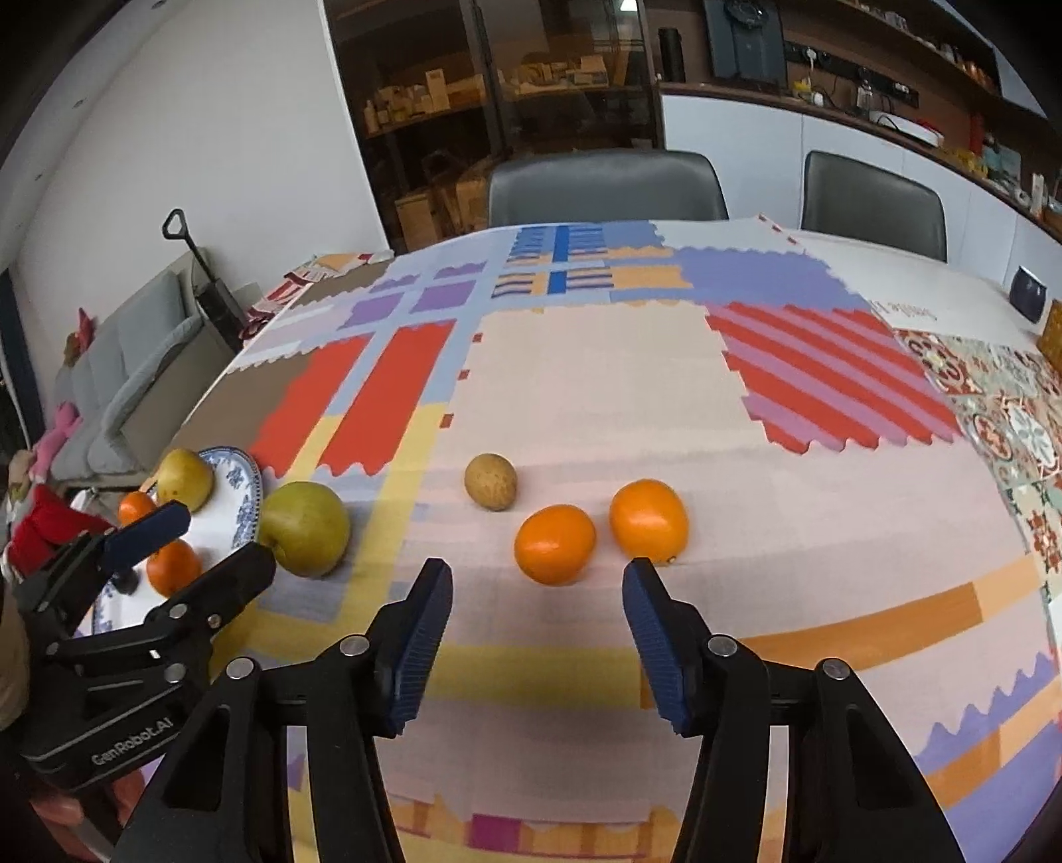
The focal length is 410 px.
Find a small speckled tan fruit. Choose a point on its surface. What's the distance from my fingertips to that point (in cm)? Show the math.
Where the fingertips would meet: pixel (541, 570), depth: about 12.9 cm
Small speckled tan fruit: pixel (488, 474), depth: about 18.9 cm
Ahead = object depth - fingertip depth = 18.9 - 12.9 = 6.0 cm
Right of the fingertips: about -2.4 cm
Down from the fingertips: about -2.9 cm
Straight-line distance = sqrt(ahead^2 + right^2 + down^2) = sqrt(6.0^2 + (-2.4)^2 + (-2.9)^2) = 7.1 cm
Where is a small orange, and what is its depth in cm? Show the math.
Pixel: (555, 540)
Edge pixels: (531, 578), (577, 508)
Apparent size = sqrt((577 - 531)^2 + (578 - 508)^2) = 84 px
Physical size: about 3.4 cm
Distance = focal length * physical size / apparent size = 410 * 3.4 / 84 = 16.6 cm
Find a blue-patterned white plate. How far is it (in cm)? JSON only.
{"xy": [226, 522], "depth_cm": 21.5}
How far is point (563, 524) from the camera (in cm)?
15.8
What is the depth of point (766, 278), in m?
0.339
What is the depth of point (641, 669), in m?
0.139
